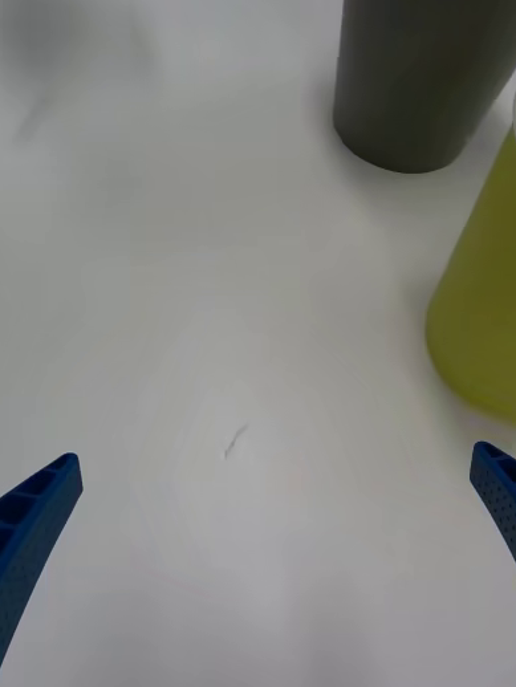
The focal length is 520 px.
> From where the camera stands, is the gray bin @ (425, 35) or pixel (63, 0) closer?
The gray bin @ (425, 35) is closest.
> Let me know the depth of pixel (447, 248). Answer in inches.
20.0 in.
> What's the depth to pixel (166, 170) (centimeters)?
I'd estimate 51.6 cm.
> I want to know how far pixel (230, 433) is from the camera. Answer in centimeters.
Close to 40.7 cm.
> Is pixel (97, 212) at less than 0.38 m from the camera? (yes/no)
No.
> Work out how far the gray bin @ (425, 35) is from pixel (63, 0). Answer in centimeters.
It comes to 46.6 cm.
